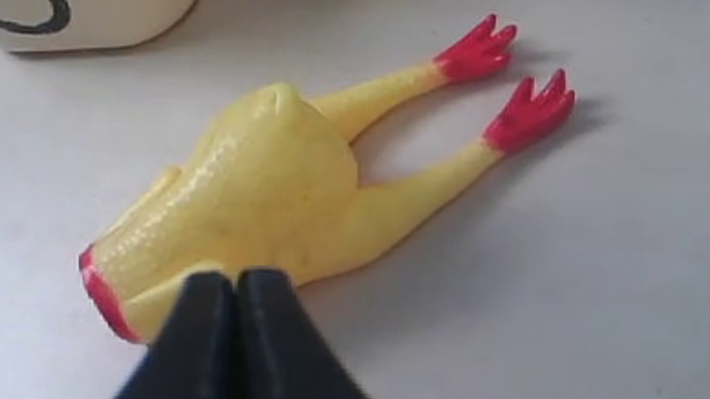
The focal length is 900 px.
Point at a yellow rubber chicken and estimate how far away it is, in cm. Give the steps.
Position in the image: (268, 193)
Opposite edges: (293, 88), (356, 266)
Apparent span = √((356 - 293)² + (266 - 88)²) = 189 px
True span ≈ 7.8 cm
Distance from the camera = focal length · true span / apparent span = 900 · 7.8 / 189 = 37.1 cm
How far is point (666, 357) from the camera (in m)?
0.327
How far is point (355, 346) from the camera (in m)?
0.369
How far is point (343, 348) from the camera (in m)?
0.371
